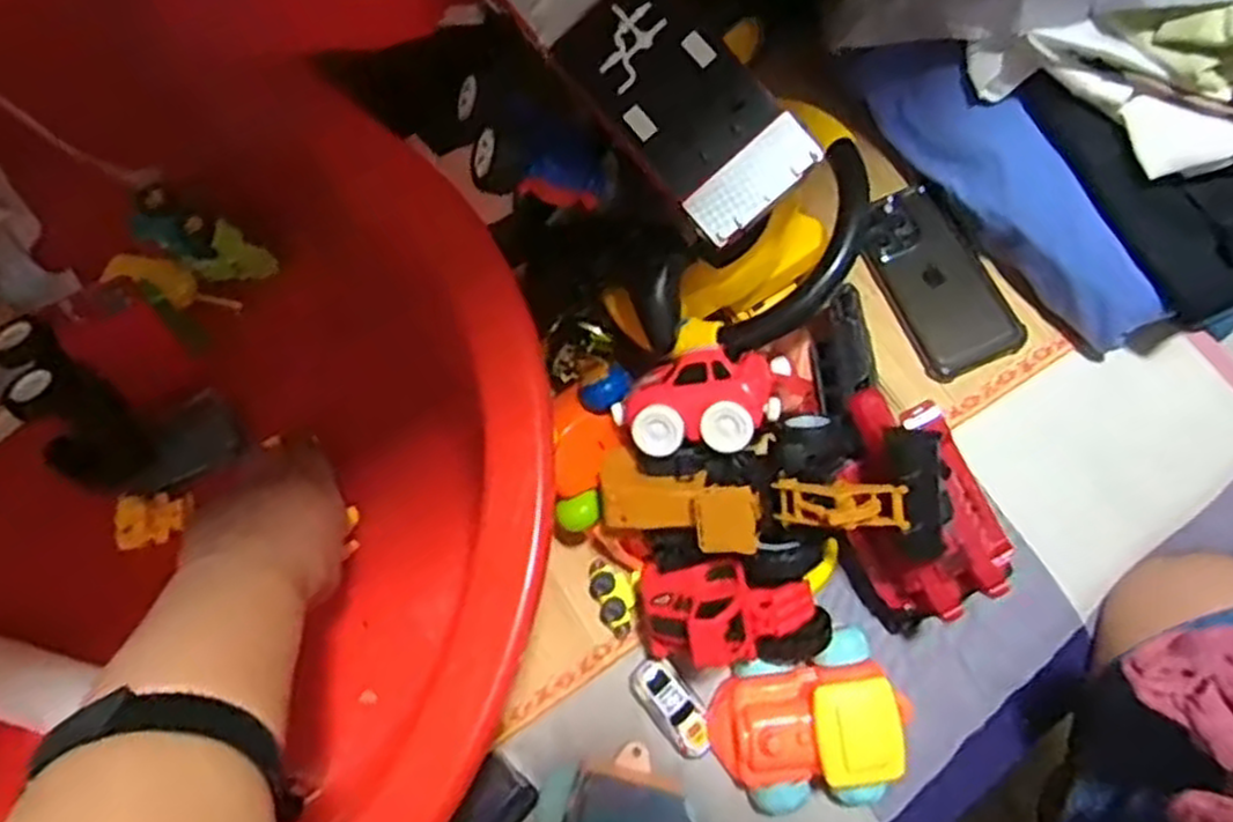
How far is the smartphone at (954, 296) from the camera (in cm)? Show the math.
Edge pixels: (890, 194), (986, 364)
Real size parallel to the image plane ≈ 14.3 cm
Size in pixels = sqrt((986 - 890)^2 + (364 - 194)^2) = 195 px
Focal length ≈ 830 px
Distance = focal length * real size / size in pixels = 830 * 14.3 / 195 = 60.9 cm
